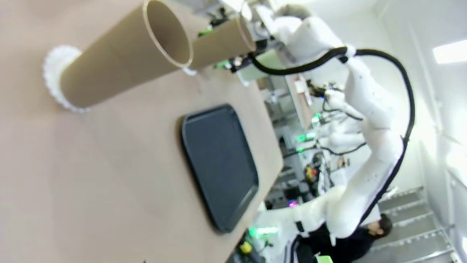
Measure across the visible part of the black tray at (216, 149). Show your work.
Actual size ≈ 26.2 cm
Edges: (203, 111), (240, 215)
Apparent size = √((240 - 203)² + (215 - 111)²) = 110 px
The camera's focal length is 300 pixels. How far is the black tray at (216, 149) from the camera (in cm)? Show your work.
Distance = focal length · actual size / apparent size = 300 · 26.2 / 110 = 71.5 cm
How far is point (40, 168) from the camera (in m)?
0.296
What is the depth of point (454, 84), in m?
2.557
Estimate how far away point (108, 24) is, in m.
0.456
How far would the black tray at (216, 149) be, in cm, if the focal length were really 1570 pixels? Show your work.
Distance = focal length · actual size / apparent size = 1570 · 26.2 / 110 = 373.9 cm
